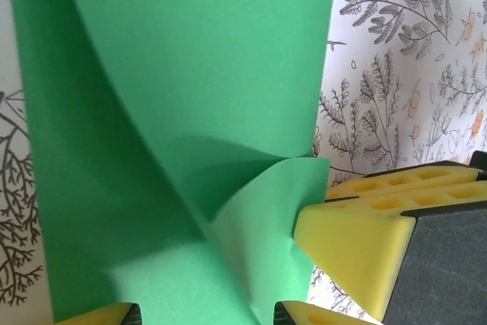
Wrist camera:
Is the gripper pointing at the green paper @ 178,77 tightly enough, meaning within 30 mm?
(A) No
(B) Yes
(A) No
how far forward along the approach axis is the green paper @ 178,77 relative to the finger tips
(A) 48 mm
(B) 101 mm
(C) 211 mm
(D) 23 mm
(D) 23 mm
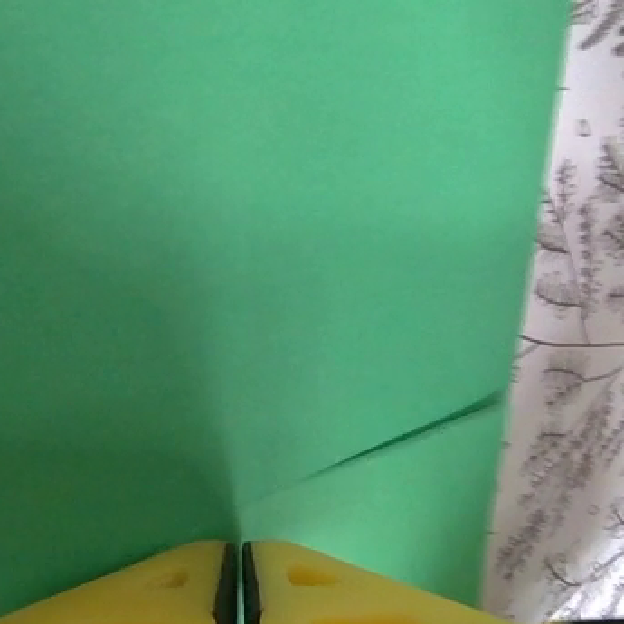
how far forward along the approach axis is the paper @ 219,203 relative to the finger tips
7 mm
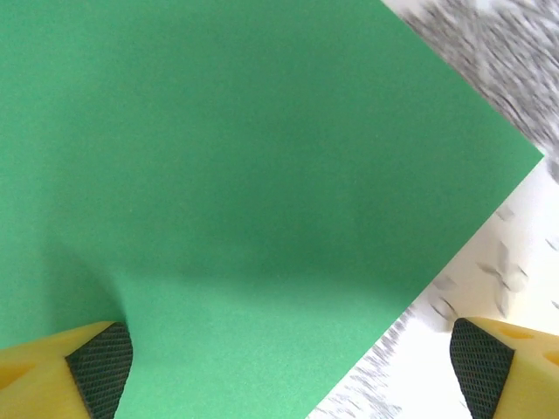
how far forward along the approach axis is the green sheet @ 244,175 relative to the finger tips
9 mm
